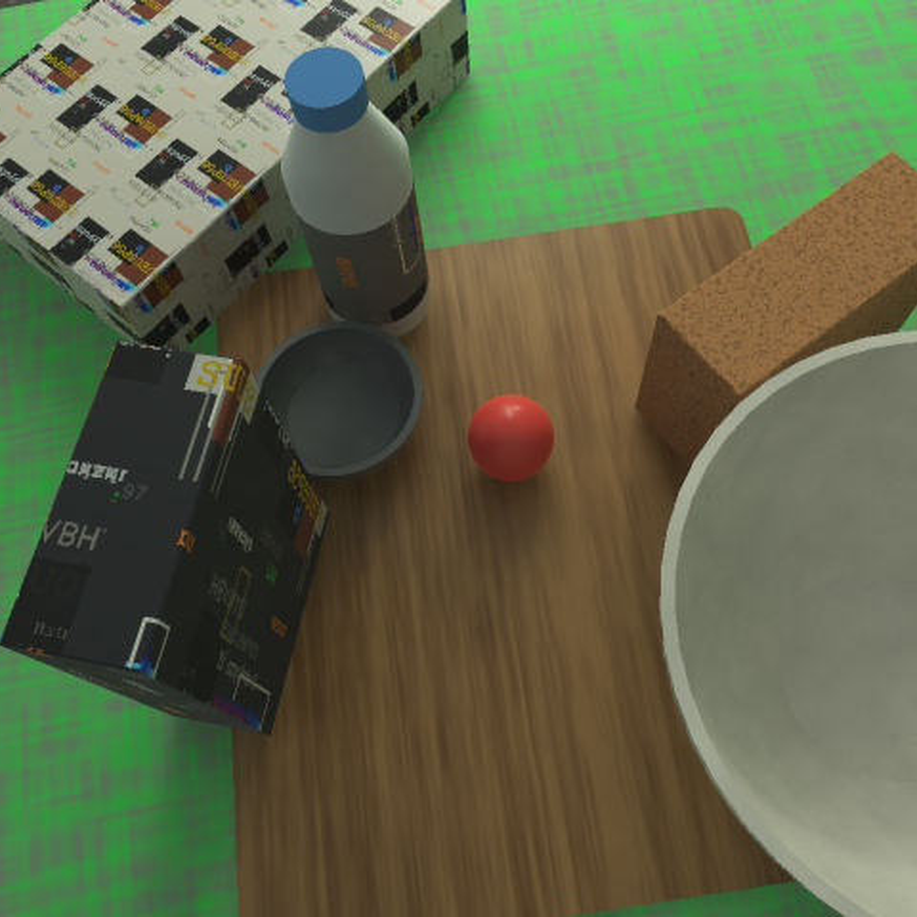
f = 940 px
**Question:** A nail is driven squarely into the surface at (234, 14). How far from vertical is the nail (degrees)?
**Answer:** 0°

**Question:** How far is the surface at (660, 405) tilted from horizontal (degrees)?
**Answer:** 90°

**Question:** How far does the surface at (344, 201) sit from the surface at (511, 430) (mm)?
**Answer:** 119 millimeters

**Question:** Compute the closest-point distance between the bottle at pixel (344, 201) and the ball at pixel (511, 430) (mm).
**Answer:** 67 millimeters

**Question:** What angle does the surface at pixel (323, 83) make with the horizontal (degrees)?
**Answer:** 0°

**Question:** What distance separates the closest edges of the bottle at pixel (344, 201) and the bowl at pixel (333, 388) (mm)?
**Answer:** 5 millimeters

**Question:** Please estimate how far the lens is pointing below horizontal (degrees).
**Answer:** 67°

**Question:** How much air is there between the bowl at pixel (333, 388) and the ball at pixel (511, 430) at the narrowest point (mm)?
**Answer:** 23 millimeters

